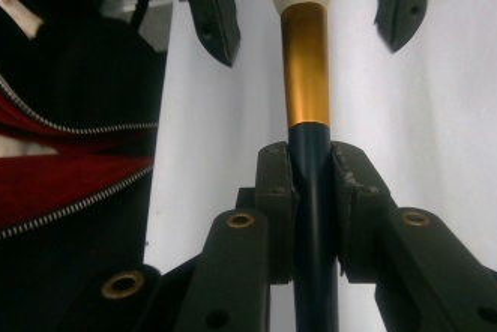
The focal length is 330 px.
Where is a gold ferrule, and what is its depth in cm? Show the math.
Pixel: (304, 17)
Edge pixels: (284, 65), (326, 64)
Apparent size = √((326 - 284)² + (65 - 64)²) = 42 px
True size ≈ 1.2 cm
Depth = focal length × true size / apparent size = 330 × 1.2 / 42 = 9.4 cm
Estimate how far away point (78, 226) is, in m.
0.20
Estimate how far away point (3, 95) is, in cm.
18.7
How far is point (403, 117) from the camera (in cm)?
18.9
